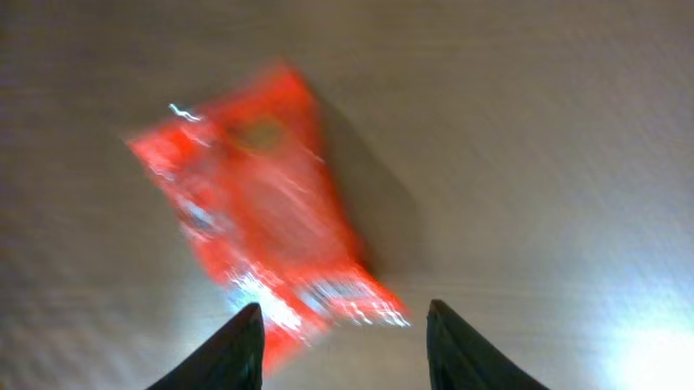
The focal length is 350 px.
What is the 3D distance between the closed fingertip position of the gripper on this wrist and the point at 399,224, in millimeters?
122

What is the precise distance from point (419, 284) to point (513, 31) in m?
0.150

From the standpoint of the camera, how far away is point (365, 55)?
0.200 meters

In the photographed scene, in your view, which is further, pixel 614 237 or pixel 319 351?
pixel 319 351

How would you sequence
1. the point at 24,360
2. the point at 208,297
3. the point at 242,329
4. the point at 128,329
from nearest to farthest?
the point at 242,329
the point at 208,297
the point at 128,329
the point at 24,360

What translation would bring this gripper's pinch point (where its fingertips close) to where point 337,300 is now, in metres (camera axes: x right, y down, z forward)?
(-0.006, 0.034, 0.131)

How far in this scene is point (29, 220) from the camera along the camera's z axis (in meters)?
0.272

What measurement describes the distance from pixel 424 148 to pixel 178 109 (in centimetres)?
16.1

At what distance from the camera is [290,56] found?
20.9cm

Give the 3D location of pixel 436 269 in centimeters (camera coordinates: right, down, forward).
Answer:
(5.3, 4.4, 21.2)

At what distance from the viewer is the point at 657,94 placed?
0.572ft

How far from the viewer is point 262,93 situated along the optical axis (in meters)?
0.215

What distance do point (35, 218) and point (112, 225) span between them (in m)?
0.071

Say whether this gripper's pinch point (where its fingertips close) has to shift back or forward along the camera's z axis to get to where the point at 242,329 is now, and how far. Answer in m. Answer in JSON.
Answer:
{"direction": "back", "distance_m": 0.019}

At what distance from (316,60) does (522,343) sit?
0.683 feet

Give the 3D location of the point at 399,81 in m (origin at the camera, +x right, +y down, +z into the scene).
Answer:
(0.029, -0.065, 0.199)

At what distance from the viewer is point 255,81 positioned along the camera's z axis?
0.216 metres

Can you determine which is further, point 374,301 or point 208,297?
point 208,297

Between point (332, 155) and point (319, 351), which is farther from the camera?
point (319, 351)

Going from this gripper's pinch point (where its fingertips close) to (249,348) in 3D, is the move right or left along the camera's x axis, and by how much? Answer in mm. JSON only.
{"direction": "left", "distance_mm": 22}

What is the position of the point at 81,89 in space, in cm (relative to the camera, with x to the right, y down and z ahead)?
(-18.6, -7.5, 24.3)

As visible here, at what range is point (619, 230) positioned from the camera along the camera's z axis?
0.615 ft

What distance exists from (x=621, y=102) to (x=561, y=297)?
0.359ft

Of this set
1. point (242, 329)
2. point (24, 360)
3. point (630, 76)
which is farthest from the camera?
point (24, 360)

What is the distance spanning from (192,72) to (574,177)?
235 millimetres

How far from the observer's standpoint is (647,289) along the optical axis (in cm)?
18.9

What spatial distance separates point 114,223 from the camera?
0.256 meters
